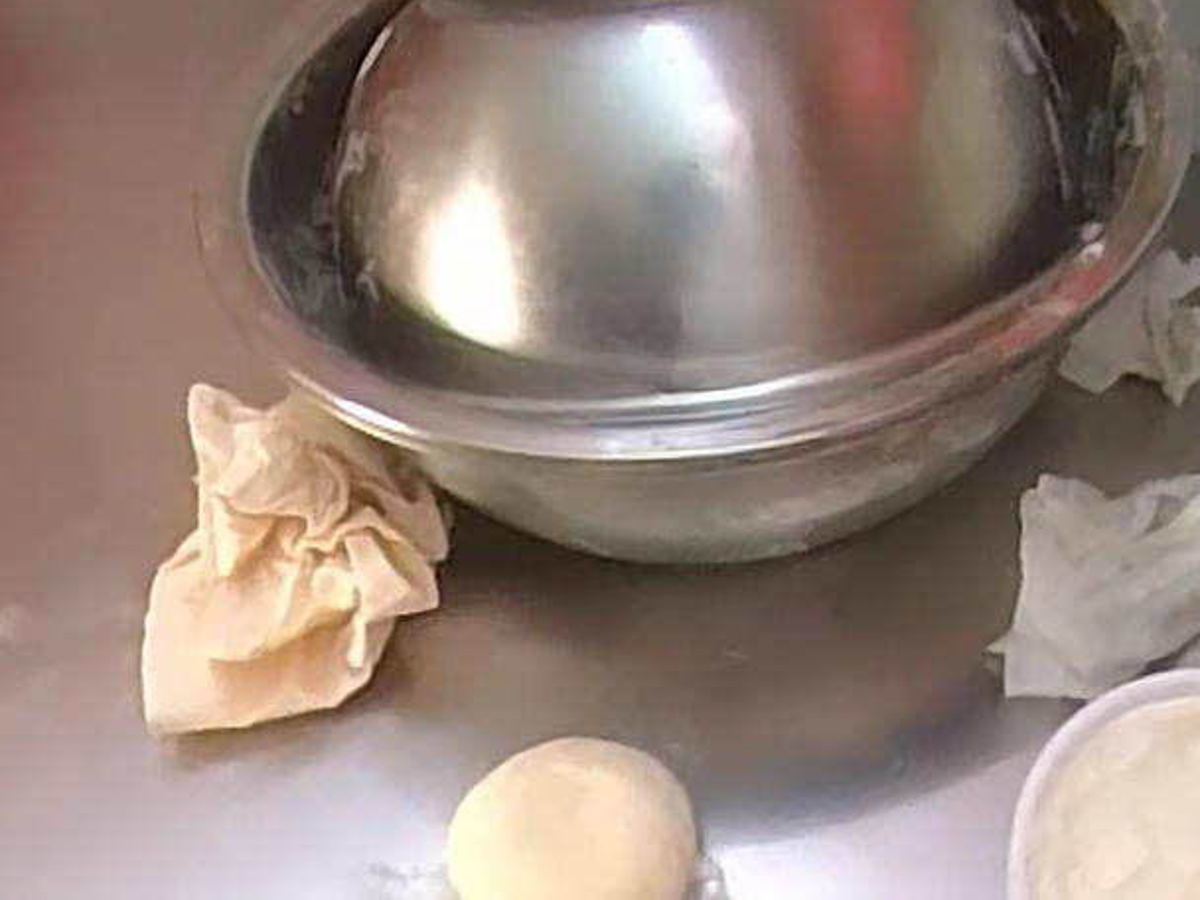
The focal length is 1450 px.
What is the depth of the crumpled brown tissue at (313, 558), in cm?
50.2
